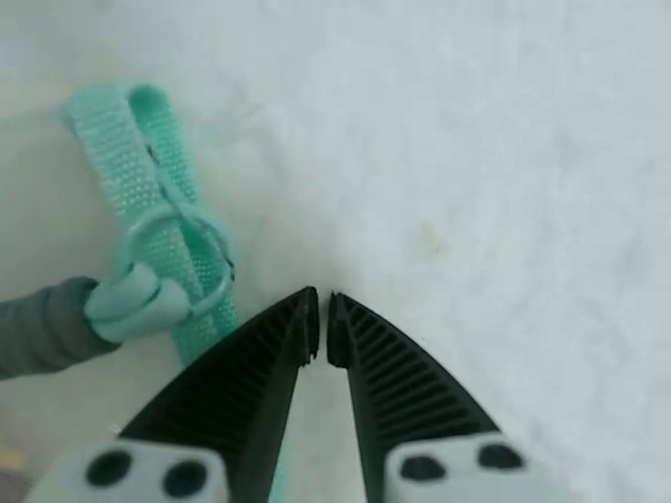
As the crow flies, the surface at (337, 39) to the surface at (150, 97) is six centimetres.
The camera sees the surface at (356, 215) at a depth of sixteen centimetres.
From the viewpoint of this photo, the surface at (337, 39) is fourteen centimetres away.
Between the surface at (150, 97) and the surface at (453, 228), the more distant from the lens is the surface at (453, 228).
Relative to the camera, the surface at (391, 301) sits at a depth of sixteen centimetres.
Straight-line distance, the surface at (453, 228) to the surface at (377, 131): four centimetres.
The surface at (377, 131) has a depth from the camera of fifteen centimetres.
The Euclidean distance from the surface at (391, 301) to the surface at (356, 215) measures three centimetres.
